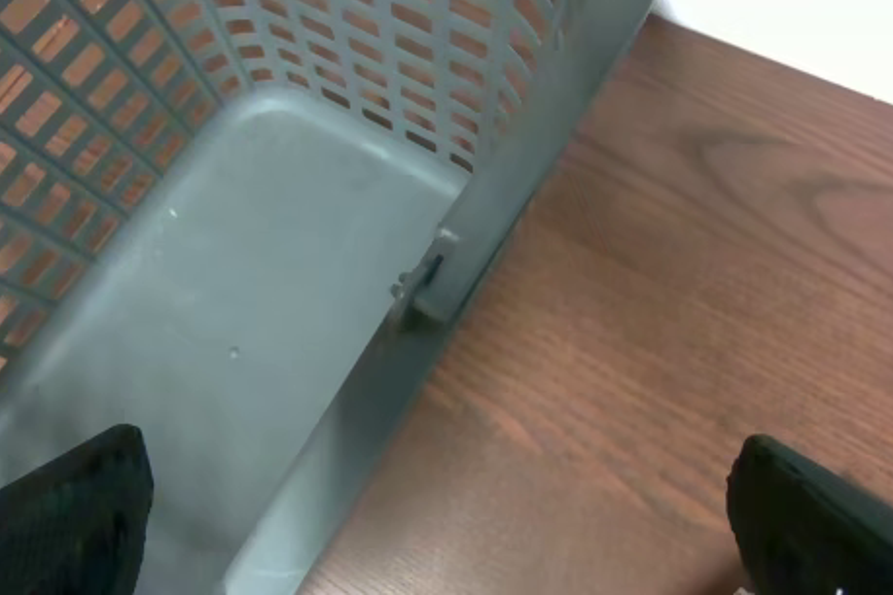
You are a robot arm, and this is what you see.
> Determine the axial distance between the fingertips and the grey basket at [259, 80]. (Unit: m) Leave out the unit.
0.392
> Where's the grey basket relative to the claw, left or right?
left
